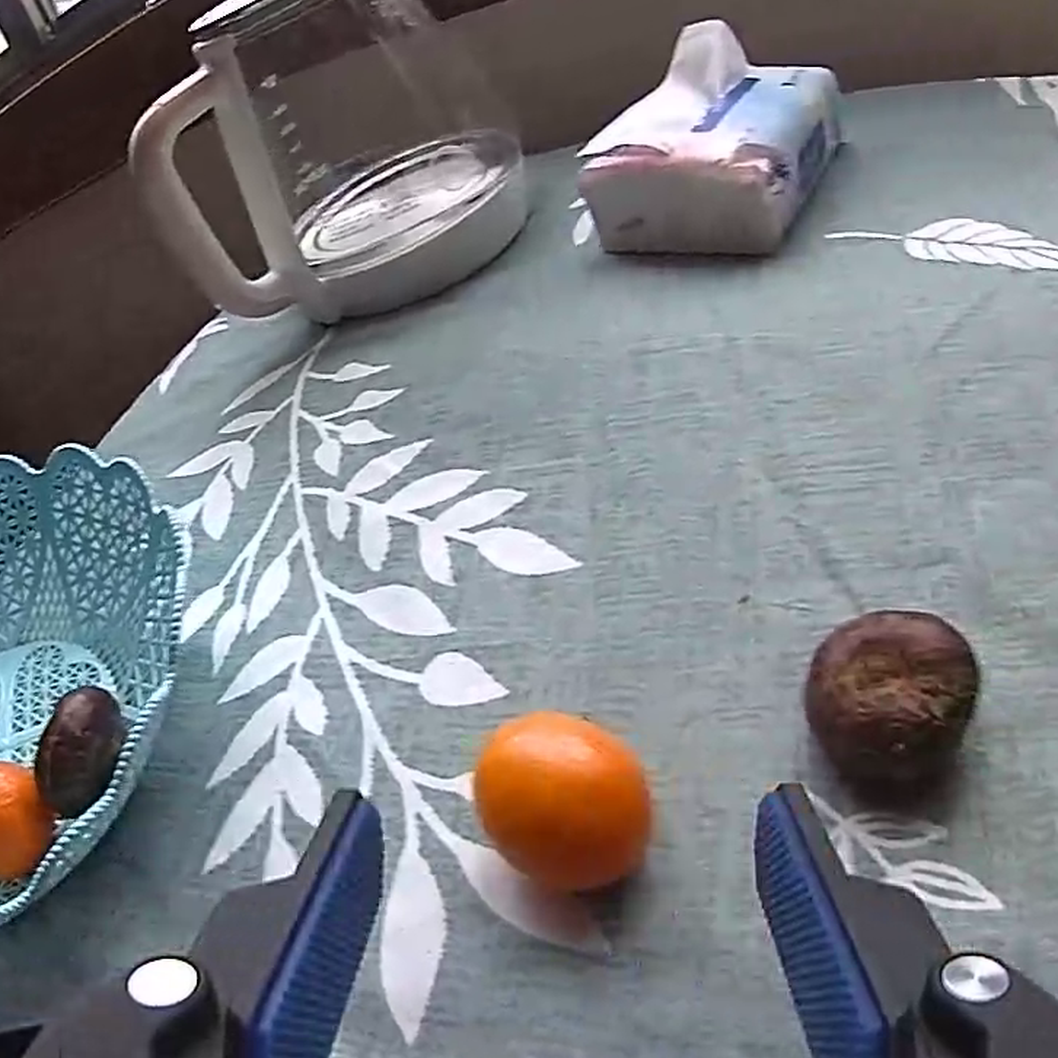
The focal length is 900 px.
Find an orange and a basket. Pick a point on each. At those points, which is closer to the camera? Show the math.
Orange: pixel (557, 783), depth ≈ 18.7 cm
Basket: pixel (22, 585), depth ≈ 33.4 cm
Compare the depths: 18.7 < 33.4
Answer: orange
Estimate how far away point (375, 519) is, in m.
0.323
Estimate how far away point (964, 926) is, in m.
0.164
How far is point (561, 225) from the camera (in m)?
0.455
